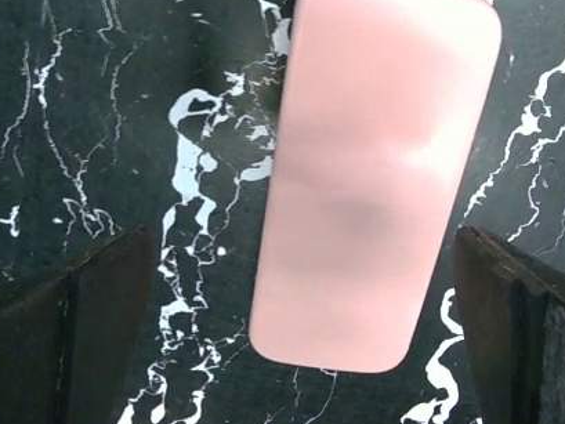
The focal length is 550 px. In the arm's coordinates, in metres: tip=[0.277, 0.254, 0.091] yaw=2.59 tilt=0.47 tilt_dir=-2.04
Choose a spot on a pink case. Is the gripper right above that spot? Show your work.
Pink case: at (394, 54)
Spot straight below the gripper: (311, 165)
Offset right in the image ~ 0.027 m
Offset up in the image ~ 0.040 m
Image right, in the arm's axes = (cos(yaw), sin(yaw)) = (cos(2.59), sin(2.59)) = (-0.852, 0.524)
Image up, in the arm's axes = (-sin(yaw), cos(yaw)) = (-0.524, -0.852)
Move = offset right * image right + offset up * image up = 0.027 * (-0.852, 0.524) + 0.040 * (-0.524, -0.852) = (-0.044, -0.020) m
Target = tip + move = (0.277, 0.254) + (-0.044, -0.020) = (0.233, 0.234) m
Length of the move = sqrt((-0.044)**2 + (-0.020)**2) = 0.048 m
Lined up (within 0.02 m)? 0.048 >= 0.02, so no
